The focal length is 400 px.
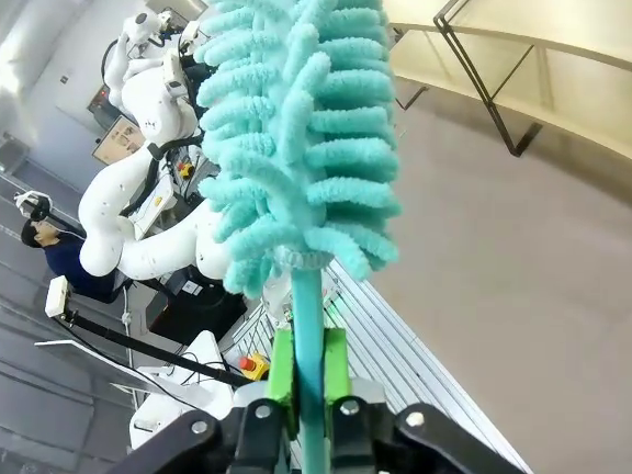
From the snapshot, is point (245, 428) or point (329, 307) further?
point (329, 307)

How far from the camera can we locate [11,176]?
168.00 inches

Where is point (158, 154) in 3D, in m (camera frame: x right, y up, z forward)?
(-0.382, 0.203, 0.903)

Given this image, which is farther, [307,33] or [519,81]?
[519,81]

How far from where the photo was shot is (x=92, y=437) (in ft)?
10.098

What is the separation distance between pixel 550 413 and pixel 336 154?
1.961 ft

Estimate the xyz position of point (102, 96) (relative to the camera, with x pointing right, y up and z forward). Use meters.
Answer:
(-3.221, 2.166, 5.185)

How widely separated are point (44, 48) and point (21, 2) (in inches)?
83.21

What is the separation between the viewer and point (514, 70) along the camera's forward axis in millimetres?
644

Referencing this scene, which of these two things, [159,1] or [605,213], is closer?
[605,213]

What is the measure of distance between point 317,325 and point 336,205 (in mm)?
38

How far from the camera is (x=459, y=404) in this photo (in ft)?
2.187

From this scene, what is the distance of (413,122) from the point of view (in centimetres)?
101.8

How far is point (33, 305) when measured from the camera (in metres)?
3.391

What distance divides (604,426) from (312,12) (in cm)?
62.7

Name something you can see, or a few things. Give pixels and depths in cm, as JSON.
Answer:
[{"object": "shelves", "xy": [543, 41], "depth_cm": 39.8}, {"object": "teal fluffy duster", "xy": [302, 126], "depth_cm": 10.6}]

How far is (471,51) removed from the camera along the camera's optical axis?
748 mm

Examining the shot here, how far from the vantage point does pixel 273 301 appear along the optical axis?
1.122 m
